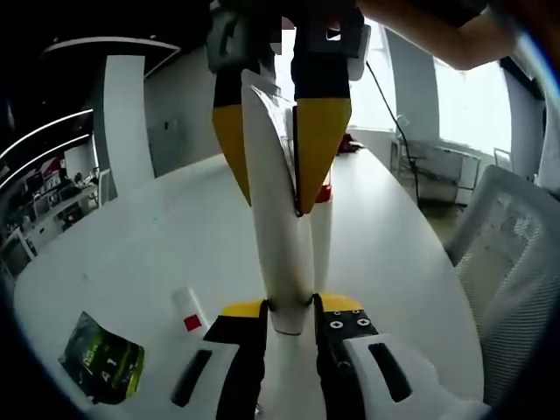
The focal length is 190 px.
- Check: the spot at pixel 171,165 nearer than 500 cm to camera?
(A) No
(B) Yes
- B
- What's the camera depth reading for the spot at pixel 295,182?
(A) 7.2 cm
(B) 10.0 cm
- A
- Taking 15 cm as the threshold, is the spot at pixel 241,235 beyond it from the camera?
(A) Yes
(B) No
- A
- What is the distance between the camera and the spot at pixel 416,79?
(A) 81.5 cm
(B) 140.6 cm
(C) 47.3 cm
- B
